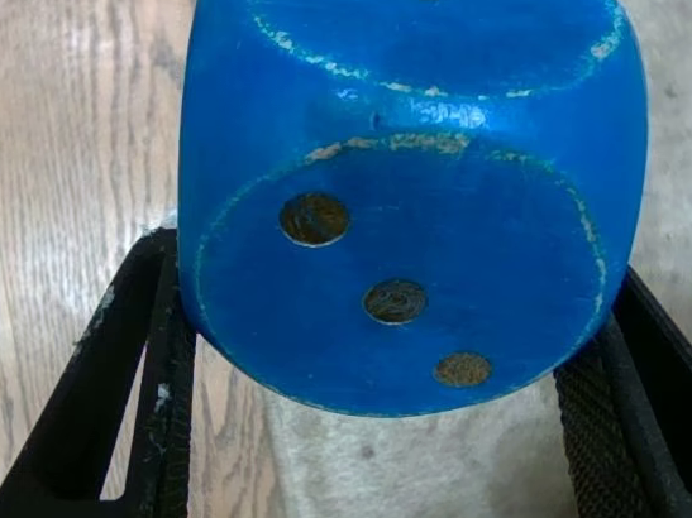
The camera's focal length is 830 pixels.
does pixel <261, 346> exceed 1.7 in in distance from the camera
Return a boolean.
True
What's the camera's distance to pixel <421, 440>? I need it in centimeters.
Approximately 56.2 cm.
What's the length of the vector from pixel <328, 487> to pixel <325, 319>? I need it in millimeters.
Approximately 482 mm.
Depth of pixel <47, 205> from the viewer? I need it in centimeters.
Approximately 55.9 cm.
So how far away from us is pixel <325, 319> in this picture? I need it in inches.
Approximately 4.1 in.
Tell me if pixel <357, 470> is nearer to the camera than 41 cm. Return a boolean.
False
